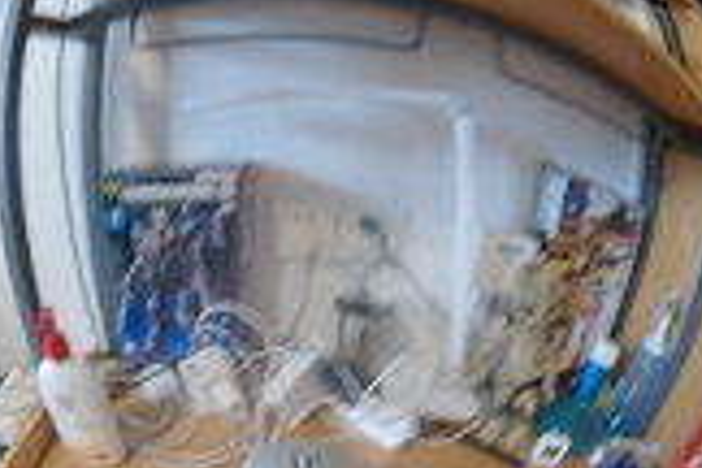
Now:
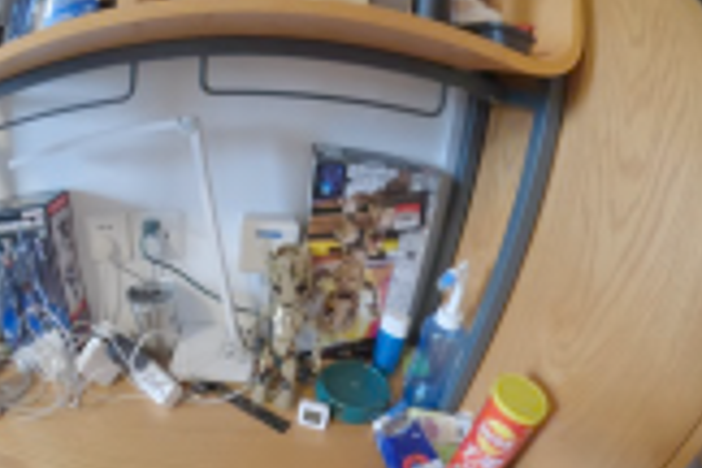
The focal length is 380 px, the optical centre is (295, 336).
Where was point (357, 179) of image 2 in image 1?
[594, 202]
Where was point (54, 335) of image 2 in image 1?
[215, 353]
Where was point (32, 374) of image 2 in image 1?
[173, 405]
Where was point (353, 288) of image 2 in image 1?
[573, 314]
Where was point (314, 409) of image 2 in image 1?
[555, 443]
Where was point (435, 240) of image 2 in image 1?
[631, 270]
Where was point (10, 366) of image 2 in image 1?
[134, 391]
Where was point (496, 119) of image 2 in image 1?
[672, 161]
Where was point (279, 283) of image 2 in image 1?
[533, 304]
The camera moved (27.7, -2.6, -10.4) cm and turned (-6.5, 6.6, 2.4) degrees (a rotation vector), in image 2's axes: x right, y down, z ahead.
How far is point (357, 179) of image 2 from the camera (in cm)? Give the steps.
Same point in image 1: (594, 202)
Lens distortion: too large to triangulate
Depth ≈ 49.9 cm
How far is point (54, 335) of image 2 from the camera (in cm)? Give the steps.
Same point in image 1: (215, 353)
Lens distortion: too large to triangulate
Depth ≈ 59.4 cm
